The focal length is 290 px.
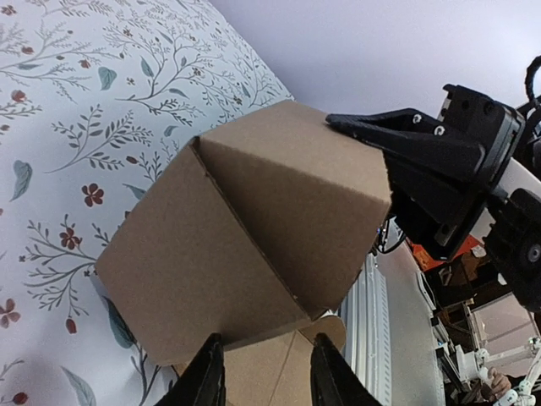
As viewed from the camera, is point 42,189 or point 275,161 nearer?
point 275,161

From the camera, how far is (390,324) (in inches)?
17.52

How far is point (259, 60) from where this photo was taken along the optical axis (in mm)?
581

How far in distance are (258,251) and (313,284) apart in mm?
19

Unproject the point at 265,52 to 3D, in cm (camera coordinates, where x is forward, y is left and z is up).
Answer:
(63.3, 0.5, 35.0)

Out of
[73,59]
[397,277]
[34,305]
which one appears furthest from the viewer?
[397,277]

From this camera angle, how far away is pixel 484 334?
2487 millimetres

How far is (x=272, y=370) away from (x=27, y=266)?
0.620ft

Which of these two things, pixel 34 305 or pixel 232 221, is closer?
pixel 232 221

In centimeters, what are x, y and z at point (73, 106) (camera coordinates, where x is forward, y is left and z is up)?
(17.6, 14.6, 6.9)

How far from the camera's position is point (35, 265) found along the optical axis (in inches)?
4.53

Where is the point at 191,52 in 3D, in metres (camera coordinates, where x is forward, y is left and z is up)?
(0.359, 0.107, 0.205)

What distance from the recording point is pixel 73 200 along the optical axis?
15.0 cm

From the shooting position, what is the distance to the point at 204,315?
0.323ft

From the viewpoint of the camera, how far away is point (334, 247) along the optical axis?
0.076m

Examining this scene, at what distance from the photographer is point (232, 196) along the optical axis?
0.080m

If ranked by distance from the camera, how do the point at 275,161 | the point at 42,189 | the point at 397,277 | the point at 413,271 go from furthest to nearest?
the point at 413,271, the point at 397,277, the point at 42,189, the point at 275,161

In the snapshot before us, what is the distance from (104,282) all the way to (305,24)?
0.660 metres

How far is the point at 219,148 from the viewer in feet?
0.252

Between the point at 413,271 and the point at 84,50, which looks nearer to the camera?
the point at 84,50

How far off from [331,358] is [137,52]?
12.69 inches

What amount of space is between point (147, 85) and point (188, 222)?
0.229m

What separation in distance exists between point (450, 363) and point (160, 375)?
34.95 inches
